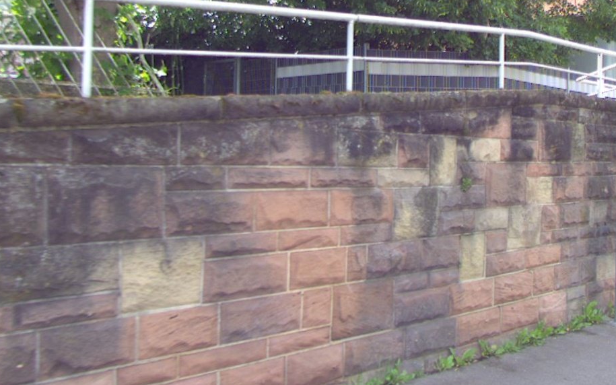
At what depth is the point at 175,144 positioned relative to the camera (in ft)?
9.89

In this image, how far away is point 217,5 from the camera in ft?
10.7

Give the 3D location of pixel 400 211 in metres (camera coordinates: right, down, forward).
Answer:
(0.55, 0.11, 3.98)

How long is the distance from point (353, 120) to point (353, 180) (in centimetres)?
32

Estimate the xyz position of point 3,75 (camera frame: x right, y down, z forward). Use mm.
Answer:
(-2184, -807, 4806)

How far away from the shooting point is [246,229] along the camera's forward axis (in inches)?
129

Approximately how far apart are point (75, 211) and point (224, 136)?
789 mm

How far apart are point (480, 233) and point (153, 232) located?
245 cm

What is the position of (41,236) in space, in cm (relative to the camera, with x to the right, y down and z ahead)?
(-104, 17, 265)

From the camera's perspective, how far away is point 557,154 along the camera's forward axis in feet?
16.7

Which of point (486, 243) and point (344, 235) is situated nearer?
point (344, 235)

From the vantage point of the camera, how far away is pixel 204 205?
10.2ft

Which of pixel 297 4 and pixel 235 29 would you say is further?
pixel 235 29

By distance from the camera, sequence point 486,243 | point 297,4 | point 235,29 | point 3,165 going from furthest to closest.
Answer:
point 235,29 → point 486,243 → point 297,4 → point 3,165

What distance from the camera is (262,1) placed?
339 cm

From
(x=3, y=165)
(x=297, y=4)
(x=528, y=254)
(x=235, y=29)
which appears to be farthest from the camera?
(x=235, y=29)

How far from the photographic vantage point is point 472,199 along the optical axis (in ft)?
14.5

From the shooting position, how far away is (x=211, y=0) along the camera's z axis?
3244mm

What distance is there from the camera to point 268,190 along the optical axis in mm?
3360

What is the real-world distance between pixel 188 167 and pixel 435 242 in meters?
1.83

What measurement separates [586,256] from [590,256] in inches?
1.8

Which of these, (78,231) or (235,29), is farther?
(235,29)

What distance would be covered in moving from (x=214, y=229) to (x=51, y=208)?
759 millimetres
